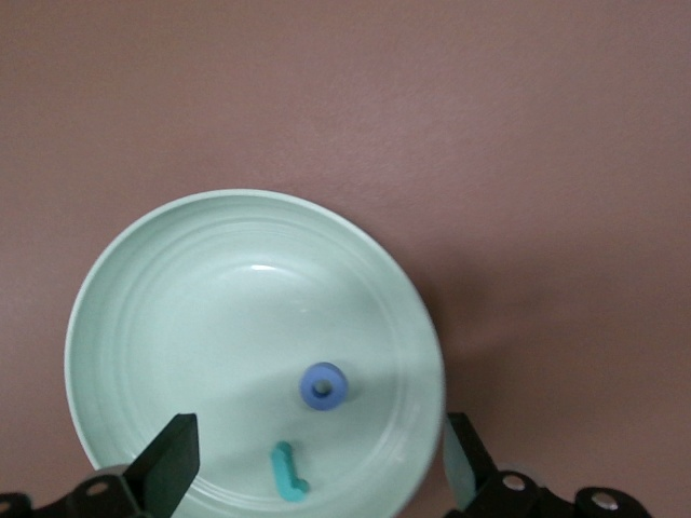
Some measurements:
Question: How far to go forward till I'm level with the green plate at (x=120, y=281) in cm? Use a full sentence.
Answer: Looking down the gripper's axis, the fingertips are behind the green plate by 6.3 cm.

Question: need to line up on the green plate, how much each way
Give it in cm. Use a full sentence.
Answer: To line the gripper up with the green plate, it should move 11.2 cm left and 4.8 cm up.

